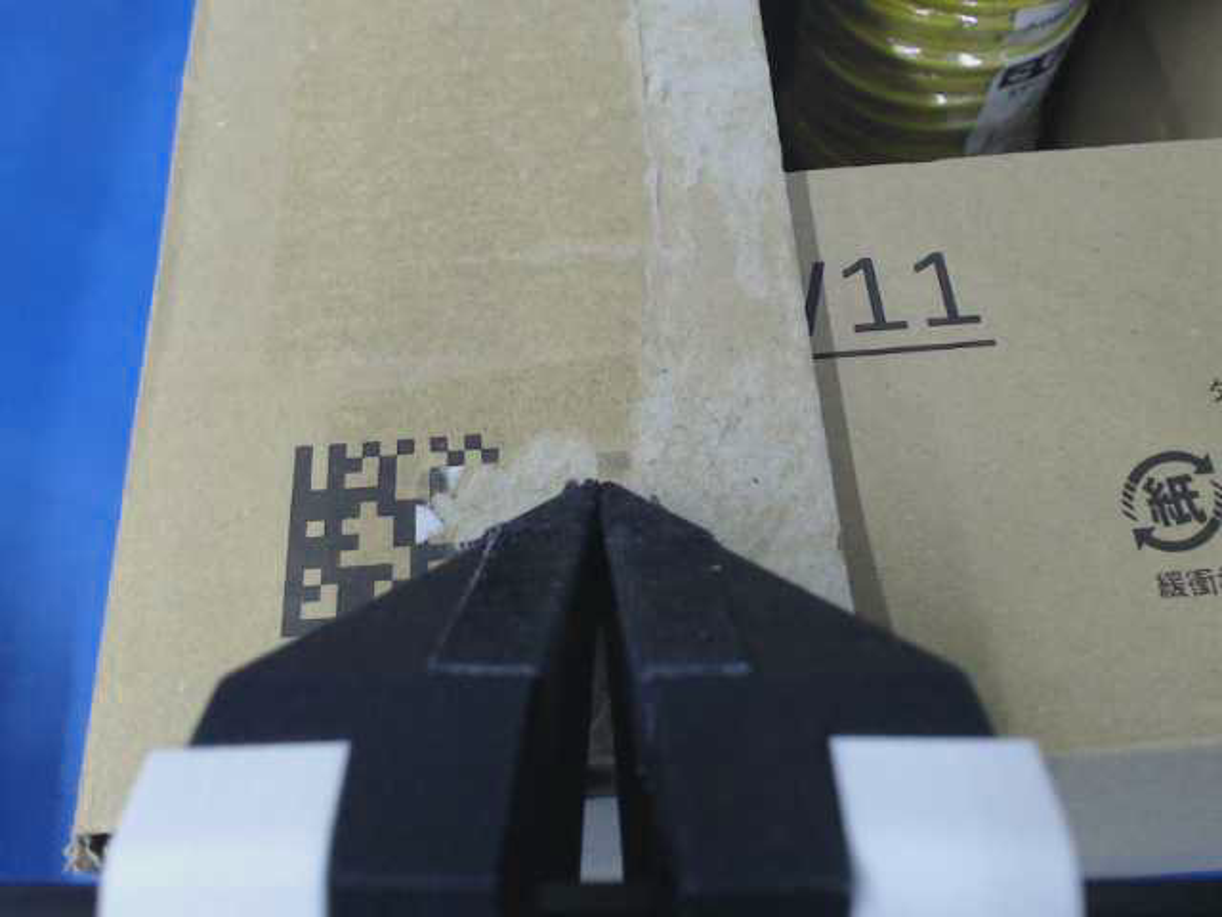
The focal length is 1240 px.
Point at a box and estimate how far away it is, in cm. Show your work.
Position in the image: (482, 262)
Edges: (138, 418), (818, 418)
Size in the image = 818 − 138 = 680 px
Actual size ≈ 9.5 cm
Depth = focal length × actual size ÷ size in the image = 1240 × 9.5 ÷ 680 = 17.3 cm
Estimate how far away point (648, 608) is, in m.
0.11
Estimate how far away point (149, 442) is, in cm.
17.2
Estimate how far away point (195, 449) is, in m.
0.17
